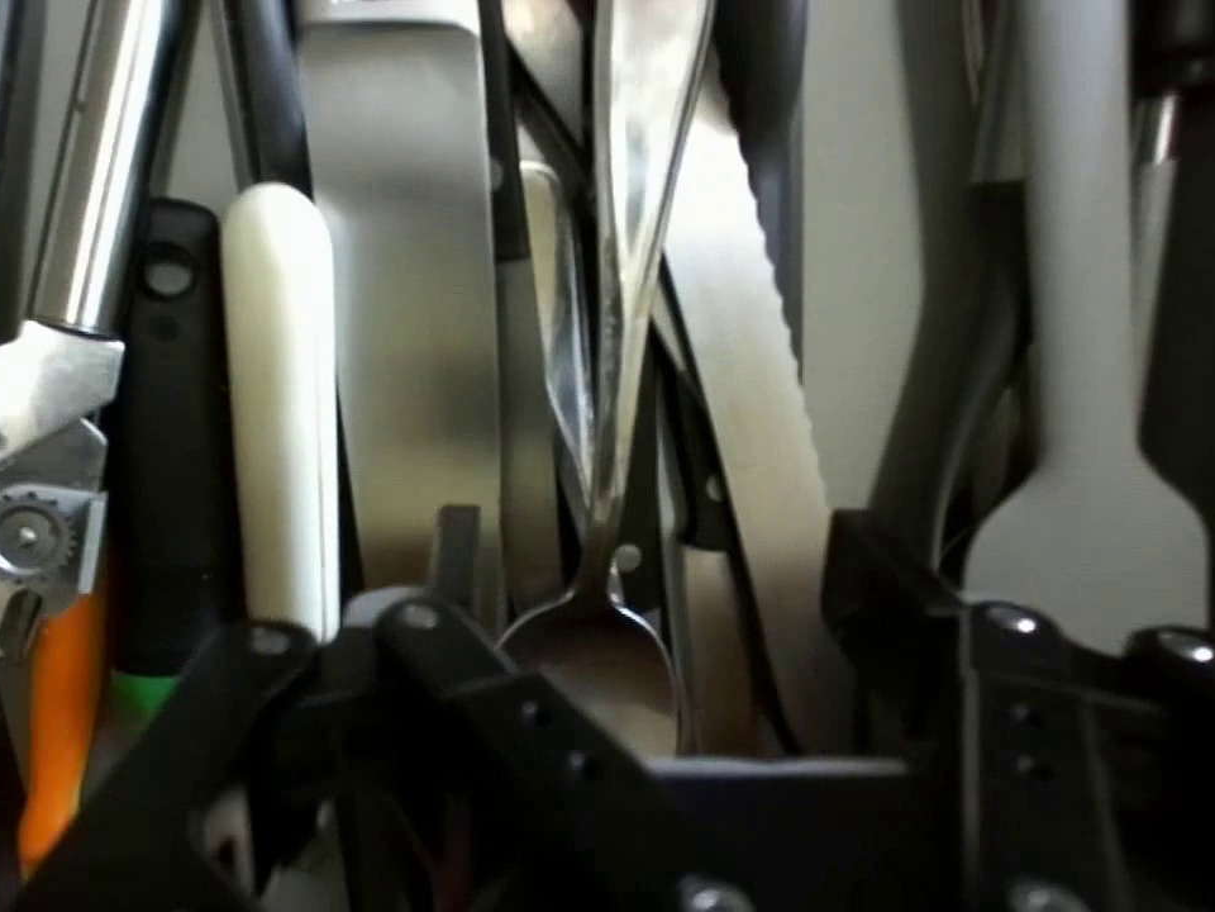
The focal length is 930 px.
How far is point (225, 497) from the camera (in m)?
0.22
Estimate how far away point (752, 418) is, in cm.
22.4
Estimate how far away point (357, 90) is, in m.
0.19
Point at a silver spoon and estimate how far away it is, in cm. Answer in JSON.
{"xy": [582, 637], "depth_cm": 23.7}
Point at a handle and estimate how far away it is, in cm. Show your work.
Location: (172, 498)
Endpoints: (110, 455), (230, 452)
Apparent size = √((230 - 110)² + (455 - 452)²) = 120 px
True size ≈ 2.7 cm
Depth = focal length · true size / apparent size = 930 · 2.7 / 120 = 20.9 cm
